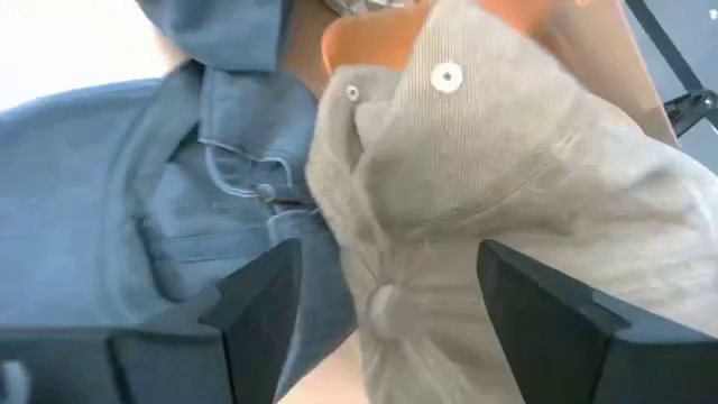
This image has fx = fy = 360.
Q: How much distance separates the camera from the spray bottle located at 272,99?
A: spray bottle not found
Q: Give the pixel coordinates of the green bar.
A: not found
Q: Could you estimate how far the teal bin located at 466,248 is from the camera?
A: can't see any teal bin
